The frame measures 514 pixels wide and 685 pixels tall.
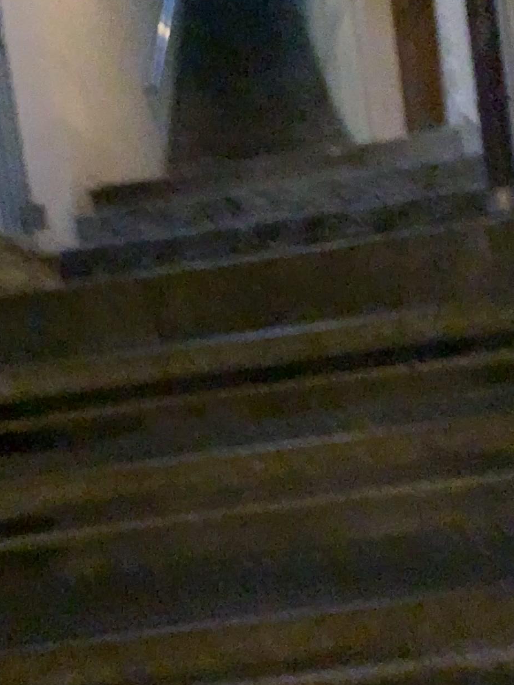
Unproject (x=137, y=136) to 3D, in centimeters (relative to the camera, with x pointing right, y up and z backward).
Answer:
(-65, 111, -479)

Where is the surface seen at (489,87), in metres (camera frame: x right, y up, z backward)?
(0.93, 1.02, -3.57)

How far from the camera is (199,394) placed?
5.82 feet

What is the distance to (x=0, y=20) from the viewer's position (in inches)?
138

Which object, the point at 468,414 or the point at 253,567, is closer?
the point at 253,567

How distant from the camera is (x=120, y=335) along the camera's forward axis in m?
2.01

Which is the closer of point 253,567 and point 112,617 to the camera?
point 112,617

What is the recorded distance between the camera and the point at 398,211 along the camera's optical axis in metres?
3.38

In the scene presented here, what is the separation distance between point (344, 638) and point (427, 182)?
2735mm

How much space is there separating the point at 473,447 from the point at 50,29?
3.22m

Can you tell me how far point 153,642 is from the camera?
115cm

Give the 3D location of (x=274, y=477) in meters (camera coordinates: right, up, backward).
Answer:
(0.03, -0.22, -1.46)

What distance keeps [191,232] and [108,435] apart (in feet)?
6.10

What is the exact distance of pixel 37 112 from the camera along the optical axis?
3809mm

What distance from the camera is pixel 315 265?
202 centimetres

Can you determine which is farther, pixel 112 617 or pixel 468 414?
pixel 468 414

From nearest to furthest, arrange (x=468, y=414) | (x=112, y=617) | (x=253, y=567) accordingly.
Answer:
(x=112, y=617) < (x=253, y=567) < (x=468, y=414)

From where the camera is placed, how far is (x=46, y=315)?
6.92ft

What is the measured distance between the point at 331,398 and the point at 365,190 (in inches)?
80.0

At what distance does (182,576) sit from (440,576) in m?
0.40

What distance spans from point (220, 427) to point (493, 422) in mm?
585

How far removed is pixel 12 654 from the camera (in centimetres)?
119

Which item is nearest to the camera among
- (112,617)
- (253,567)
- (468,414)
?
(112,617)
